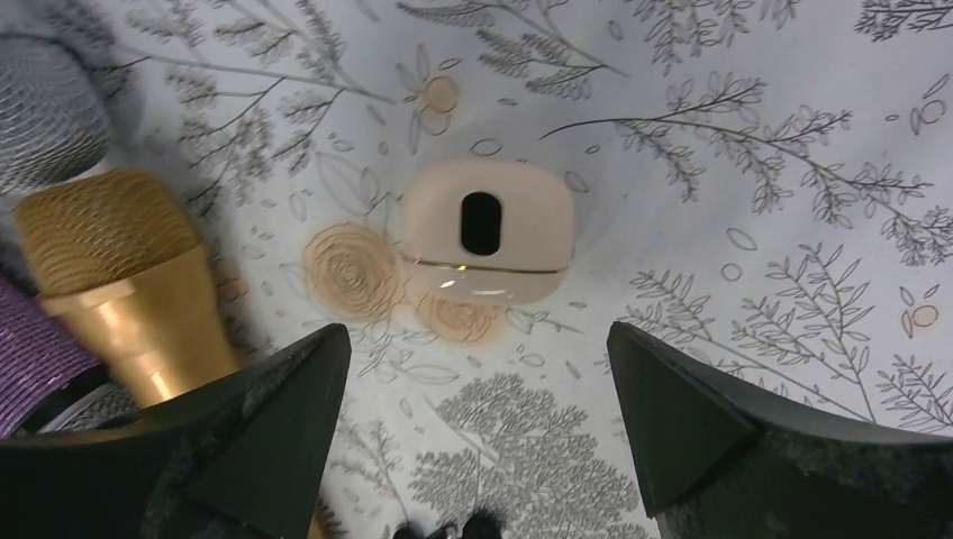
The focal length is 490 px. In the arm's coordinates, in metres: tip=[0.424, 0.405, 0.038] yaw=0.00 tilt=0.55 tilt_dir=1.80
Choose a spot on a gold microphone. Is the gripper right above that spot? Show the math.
Gold microphone: at (114, 247)
Where the gripper would land: (490, 300)
Offset right in the picture ≈ -0.107 m
Offset up in the picture ≈ 0.029 m
Picture right, in the arm's axes = (cos(yaw), sin(yaw)) = (cos(0.00), sin(0.00)) = (1.000, 0.000)
Picture up, in the arm's axes = (-sin(yaw), cos(yaw)) = (0.000, 1.000)
Move = offset right * picture right + offset up * picture up = -0.107 * (1.000, 0.000) + 0.029 * (0.000, 1.000) = (-0.107, 0.029) m
Target = tip + move = (0.424, 0.405) + (-0.107, 0.029) = (0.317, 0.434) m
Distance to move = sqrt((-0.107)^2 + 0.029^2) = 0.111 m
Lined up (within 0.02 m)? 0.111 >= 0.02, so no
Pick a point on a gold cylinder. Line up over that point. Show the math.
Gold cylinder: at (144, 320)
Where the gripper would land: (490, 300)
Offset right in the picture ≈ -0.104 m
Offset up in the picture ≈ 0.005 m, ignoring height (the point only appears below the landing spot because of the viewpoint)
Picture right, in the arm's axes = (cos(yaw), sin(yaw)) = (cos(0.00), sin(0.00)) = (1.000, 0.000)
Picture up, in the arm's axes = (-sin(yaw), cos(yaw)) = (0.000, 1.000)
Move = offset right * picture right + offset up * picture up = -0.104 * (1.000, 0.000) + 0.005 * (0.000, 1.000) = (-0.104, 0.005) m
Target = tip + move = (0.424, 0.405) + (-0.104, 0.005) = (0.320, 0.410) m
Distance to move = sqrt((-0.104)^2 + 0.005^2) = 0.104 m
Lined up already (within 0.02 m)? 0.104 >= 0.02, so no
